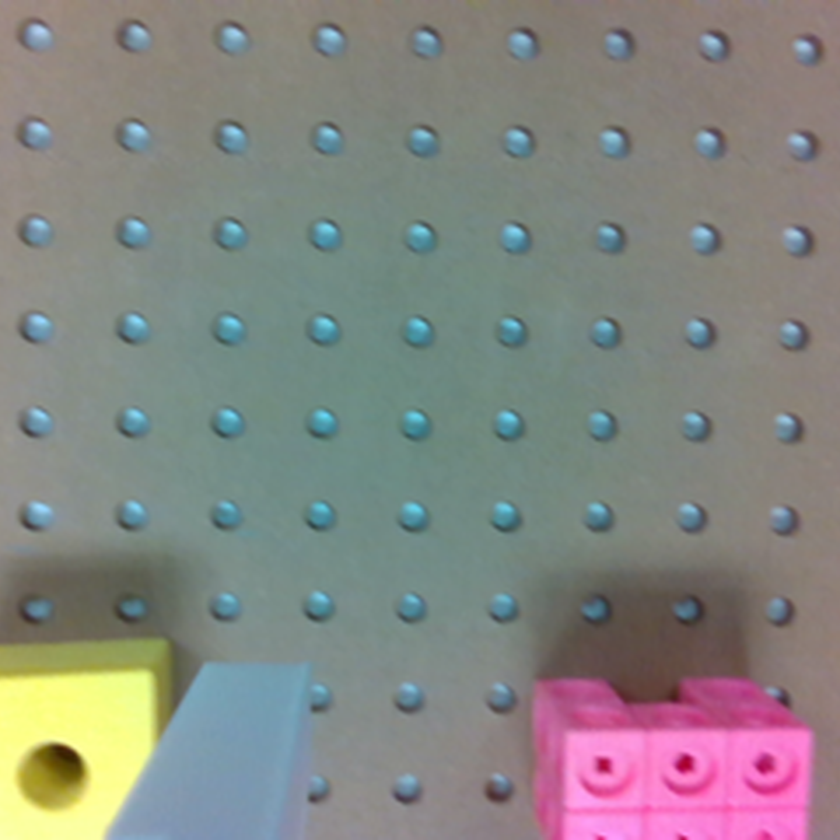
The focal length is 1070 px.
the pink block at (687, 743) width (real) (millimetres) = 19
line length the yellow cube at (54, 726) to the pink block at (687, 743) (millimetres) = 153
